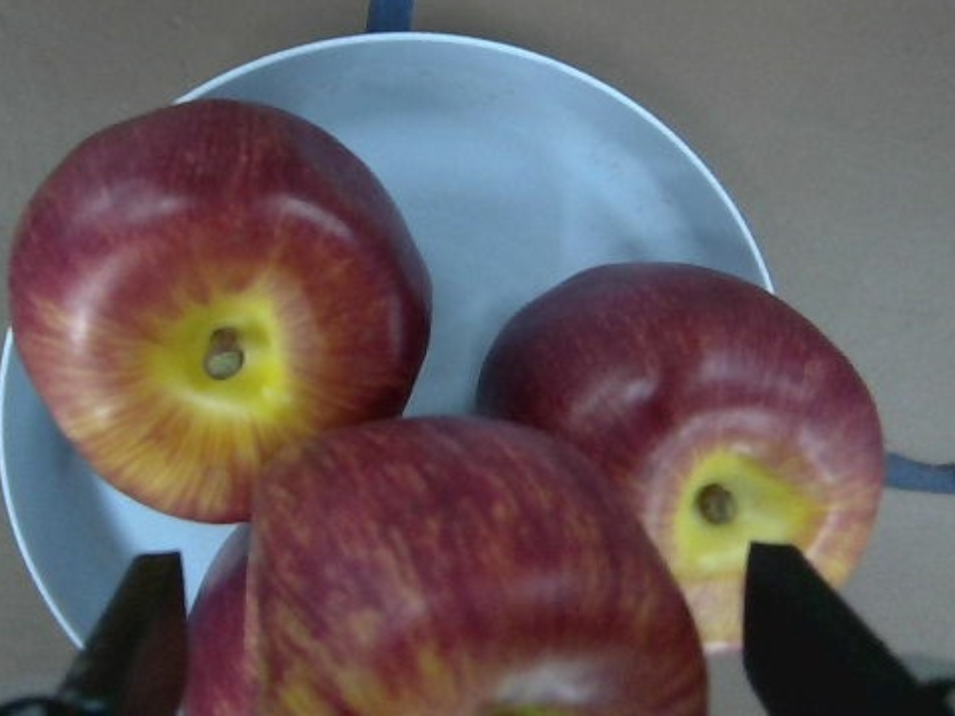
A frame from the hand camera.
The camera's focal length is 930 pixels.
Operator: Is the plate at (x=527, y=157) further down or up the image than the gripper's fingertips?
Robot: Up
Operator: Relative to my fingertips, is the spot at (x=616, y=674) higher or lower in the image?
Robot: Lower
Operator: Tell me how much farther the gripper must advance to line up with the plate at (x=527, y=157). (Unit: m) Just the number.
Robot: 0.065
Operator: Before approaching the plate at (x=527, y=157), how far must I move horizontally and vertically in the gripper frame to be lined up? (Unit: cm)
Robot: right 1.9, then up 7.1
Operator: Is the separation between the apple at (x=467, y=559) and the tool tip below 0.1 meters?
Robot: Yes
